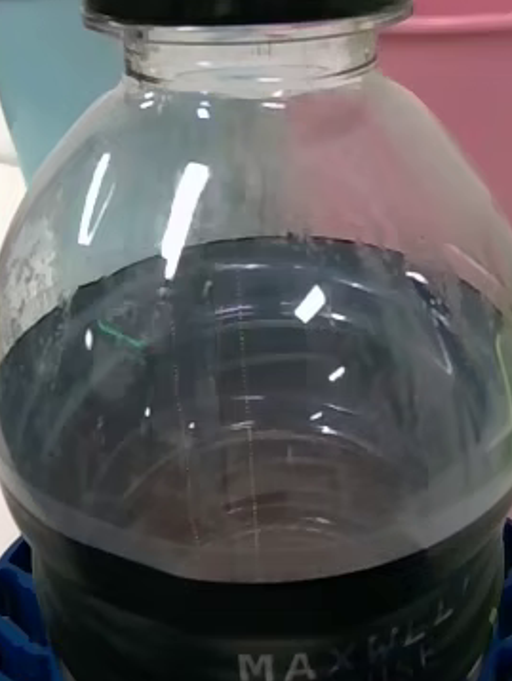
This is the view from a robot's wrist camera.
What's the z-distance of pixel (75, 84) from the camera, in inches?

17.0

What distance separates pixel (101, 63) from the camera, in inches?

16.8

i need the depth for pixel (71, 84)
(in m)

0.433

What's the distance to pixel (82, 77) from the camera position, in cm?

43.0

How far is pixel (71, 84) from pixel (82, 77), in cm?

0.9

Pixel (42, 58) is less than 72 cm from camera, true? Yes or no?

yes

